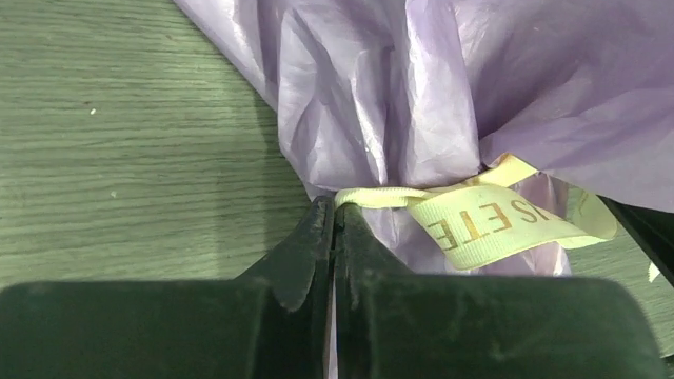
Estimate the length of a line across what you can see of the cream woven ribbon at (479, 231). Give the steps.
Physical size ≈ 2.7 cm
Endpoints: (469, 179), (486, 264)
Apparent size = √((486 − 469)² + (264 − 179)²) = 87 px
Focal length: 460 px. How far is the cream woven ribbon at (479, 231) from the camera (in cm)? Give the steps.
Distance from the camera = focal length × physical size ÷ apparent size = 460 × 2.7 ÷ 87 = 14.3 cm
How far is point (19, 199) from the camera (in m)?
0.152
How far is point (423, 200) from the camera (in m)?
0.139
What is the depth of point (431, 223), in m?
0.139
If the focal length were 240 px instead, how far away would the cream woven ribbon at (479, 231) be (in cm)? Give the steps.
Distance from the camera = focal length × physical size ÷ apparent size = 240 × 2.7 ÷ 87 = 7.4 cm
